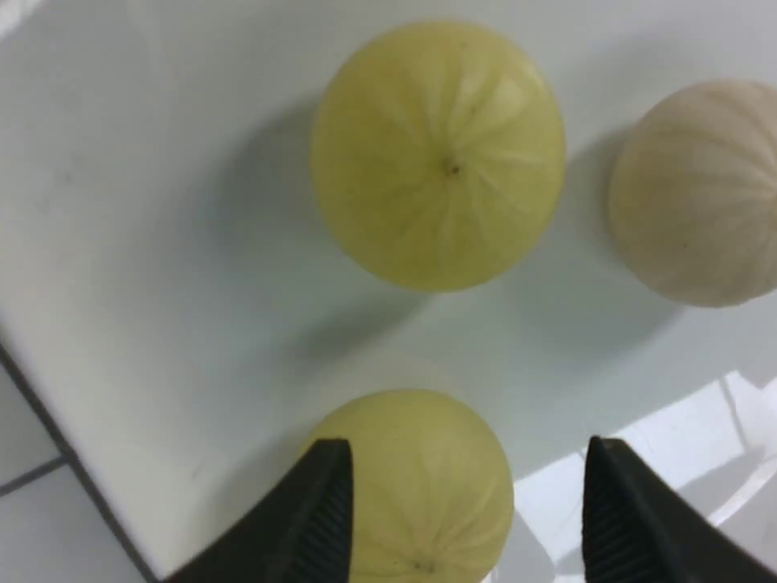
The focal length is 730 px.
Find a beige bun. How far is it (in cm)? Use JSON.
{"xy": [717, 189], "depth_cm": 15.2}
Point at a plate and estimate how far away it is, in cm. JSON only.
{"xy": [122, 202], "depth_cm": 16.1}
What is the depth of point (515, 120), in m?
0.14
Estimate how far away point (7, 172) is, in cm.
15.1
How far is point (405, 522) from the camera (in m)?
0.15
